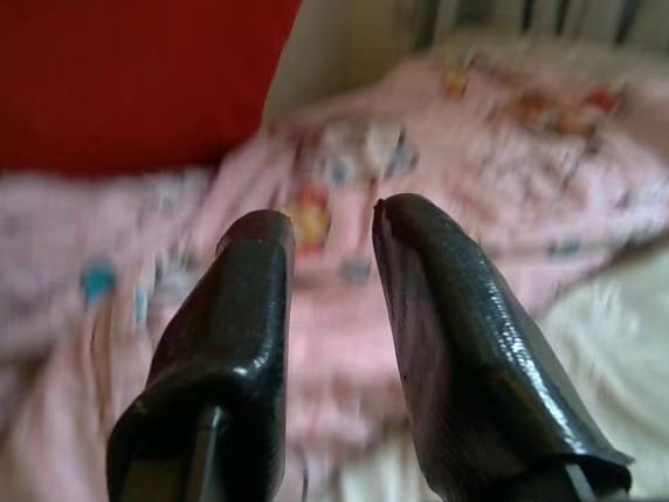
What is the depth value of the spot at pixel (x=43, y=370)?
36.4cm

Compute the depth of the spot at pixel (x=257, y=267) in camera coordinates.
7.0cm

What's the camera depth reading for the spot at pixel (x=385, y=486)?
38.1cm

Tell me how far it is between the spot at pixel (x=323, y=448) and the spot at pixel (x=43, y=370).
22.9cm

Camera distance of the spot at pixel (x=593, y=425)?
6.9cm

